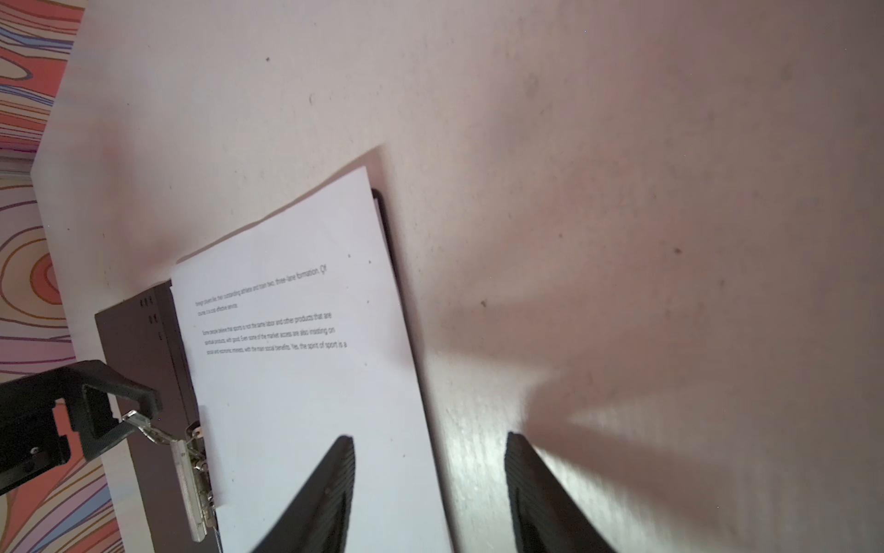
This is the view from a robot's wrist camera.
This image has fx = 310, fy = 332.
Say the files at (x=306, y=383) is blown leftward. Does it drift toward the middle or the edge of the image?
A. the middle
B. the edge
B

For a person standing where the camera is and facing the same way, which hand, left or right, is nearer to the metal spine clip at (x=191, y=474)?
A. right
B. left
B

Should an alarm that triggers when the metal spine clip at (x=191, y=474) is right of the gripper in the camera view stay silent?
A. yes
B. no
A

